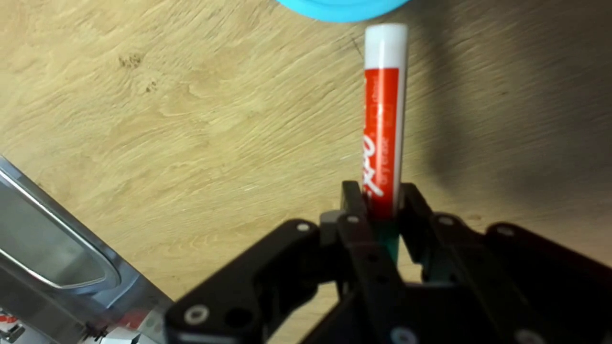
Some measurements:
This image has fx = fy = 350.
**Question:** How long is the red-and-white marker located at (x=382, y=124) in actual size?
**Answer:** Best guess, 3.1 inches.

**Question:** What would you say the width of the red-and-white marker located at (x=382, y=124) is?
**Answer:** It measures about 0.6 inches.

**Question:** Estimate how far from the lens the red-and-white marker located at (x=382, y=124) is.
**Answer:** It's about 5.6 inches away.

